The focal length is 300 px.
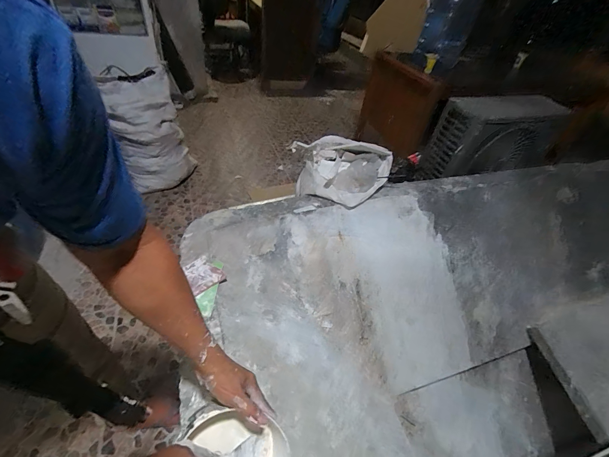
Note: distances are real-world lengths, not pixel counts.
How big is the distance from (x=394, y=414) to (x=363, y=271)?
0.514 metres

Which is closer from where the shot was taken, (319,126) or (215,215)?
(215,215)

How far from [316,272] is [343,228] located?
0.603 feet

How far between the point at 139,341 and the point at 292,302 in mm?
623

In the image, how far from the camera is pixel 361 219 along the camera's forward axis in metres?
1.103

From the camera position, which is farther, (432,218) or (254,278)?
(432,218)

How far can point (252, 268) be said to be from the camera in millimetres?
948

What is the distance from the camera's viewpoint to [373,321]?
111.0cm

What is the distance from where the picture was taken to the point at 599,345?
3.961ft

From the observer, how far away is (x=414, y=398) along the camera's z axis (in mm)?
1182

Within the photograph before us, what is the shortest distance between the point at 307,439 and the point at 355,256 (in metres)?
0.586

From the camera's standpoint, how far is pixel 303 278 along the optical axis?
103.1 centimetres

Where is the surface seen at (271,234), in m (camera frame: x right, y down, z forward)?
(-0.107, 0.019, 0.987)

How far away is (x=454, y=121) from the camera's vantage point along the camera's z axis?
1.353 meters

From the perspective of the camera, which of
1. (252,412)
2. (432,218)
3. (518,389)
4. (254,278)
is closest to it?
(252,412)

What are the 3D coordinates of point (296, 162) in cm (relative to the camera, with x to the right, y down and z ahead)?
(-5.4, -46.0, 209.1)

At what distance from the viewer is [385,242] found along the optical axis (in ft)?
3.692

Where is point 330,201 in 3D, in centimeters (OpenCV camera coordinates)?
(9.1, -9.7, 107.3)

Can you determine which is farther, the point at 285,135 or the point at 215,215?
the point at 285,135

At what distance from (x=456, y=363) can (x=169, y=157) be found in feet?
5.486

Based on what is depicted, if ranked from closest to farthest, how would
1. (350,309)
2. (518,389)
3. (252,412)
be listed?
(252,412) < (350,309) < (518,389)

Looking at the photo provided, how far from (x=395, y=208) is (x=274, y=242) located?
1.585 ft

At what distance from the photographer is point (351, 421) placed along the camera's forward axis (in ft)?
2.652
